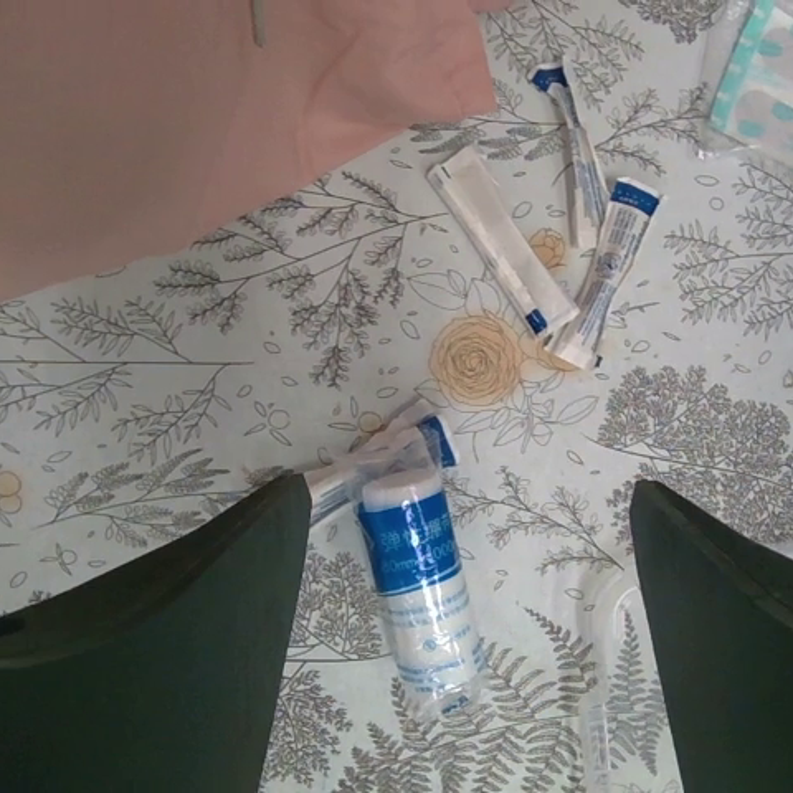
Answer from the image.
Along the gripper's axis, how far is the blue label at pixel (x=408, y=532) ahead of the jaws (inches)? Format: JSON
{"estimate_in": 2.0}
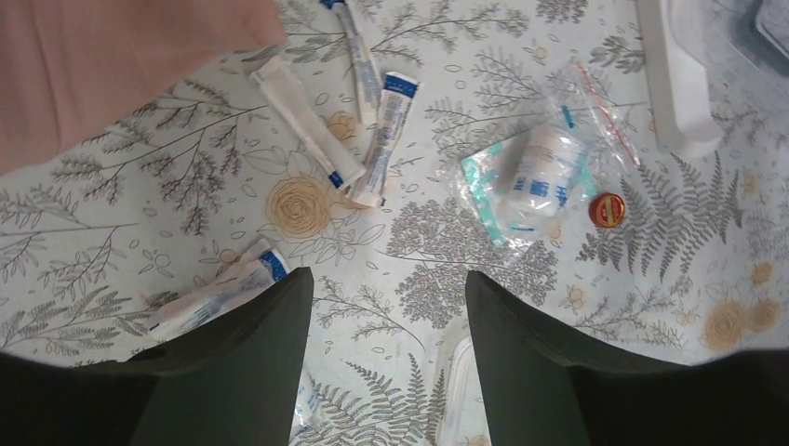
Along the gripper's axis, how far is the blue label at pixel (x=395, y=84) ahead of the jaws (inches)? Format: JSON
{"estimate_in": 5.5}
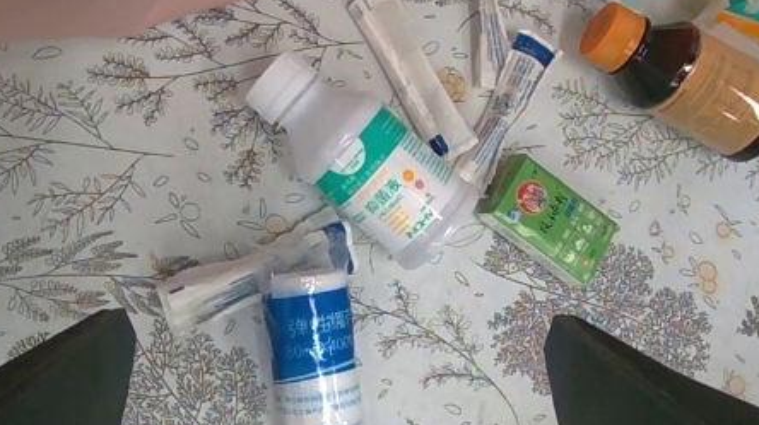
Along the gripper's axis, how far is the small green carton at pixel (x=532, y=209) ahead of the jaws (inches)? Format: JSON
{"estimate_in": 5.5}
